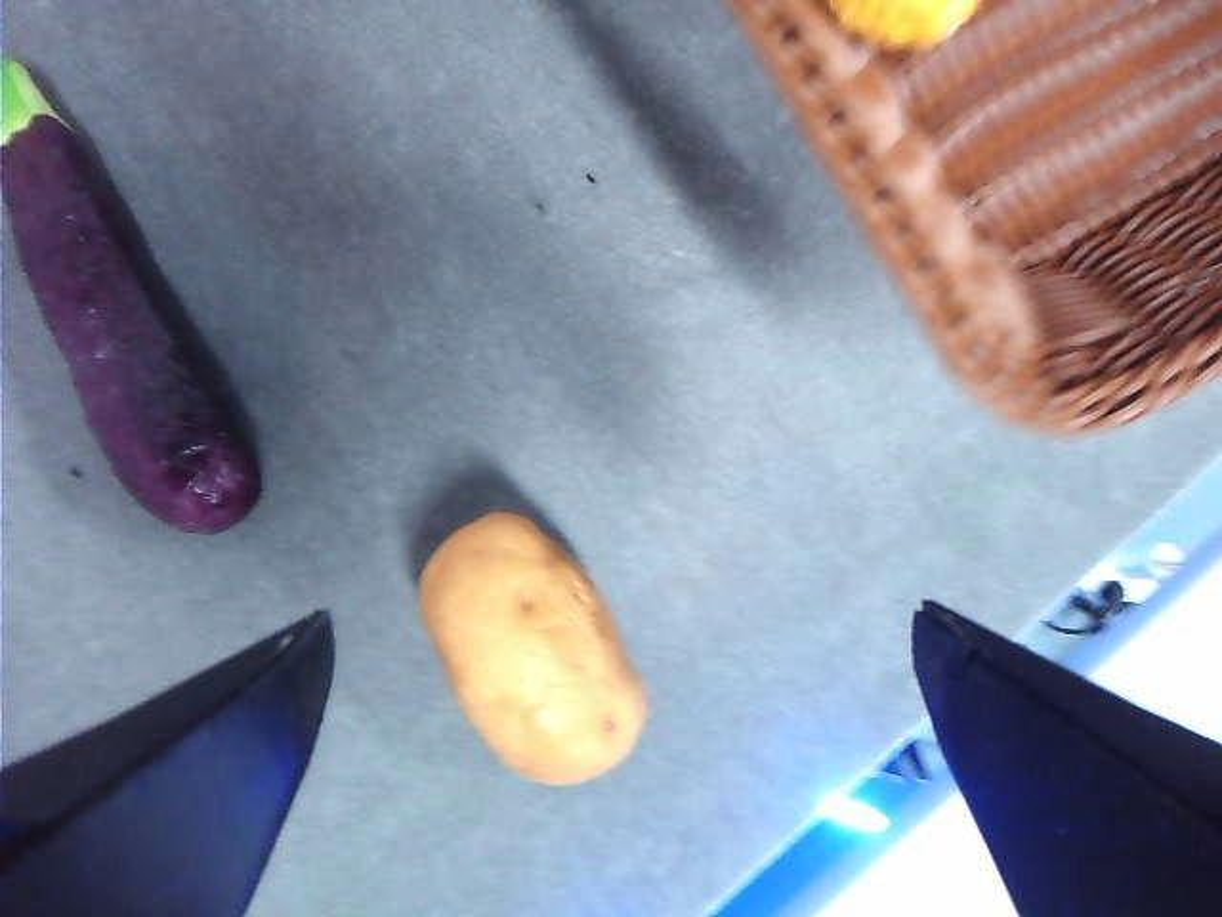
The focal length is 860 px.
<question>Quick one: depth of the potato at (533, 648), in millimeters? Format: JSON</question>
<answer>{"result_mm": 261}</answer>
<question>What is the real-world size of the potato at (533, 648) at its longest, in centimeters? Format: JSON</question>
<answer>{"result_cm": 8.9}</answer>
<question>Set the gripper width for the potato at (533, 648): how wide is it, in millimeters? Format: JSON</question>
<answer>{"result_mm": 54}</answer>
